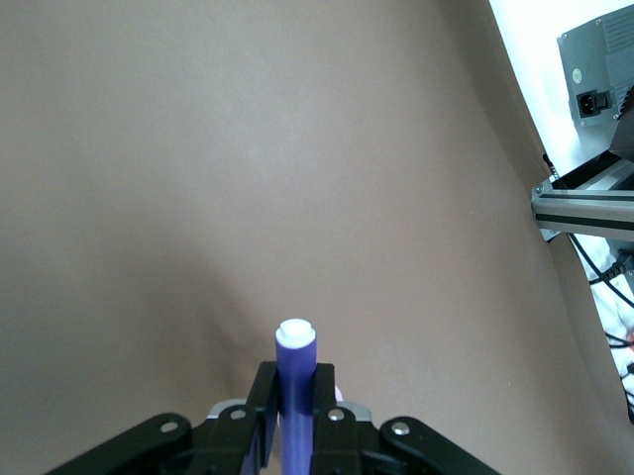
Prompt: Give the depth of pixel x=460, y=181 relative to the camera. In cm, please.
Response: 46.0 centimetres

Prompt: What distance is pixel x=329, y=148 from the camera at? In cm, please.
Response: 42.1 centimetres

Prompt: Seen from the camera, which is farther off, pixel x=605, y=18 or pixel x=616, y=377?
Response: pixel x=616, y=377

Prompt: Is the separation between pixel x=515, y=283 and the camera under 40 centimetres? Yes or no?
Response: no

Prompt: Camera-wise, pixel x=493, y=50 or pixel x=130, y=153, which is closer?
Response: pixel x=130, y=153

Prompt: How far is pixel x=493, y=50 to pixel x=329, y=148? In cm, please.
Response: 22.9 centimetres

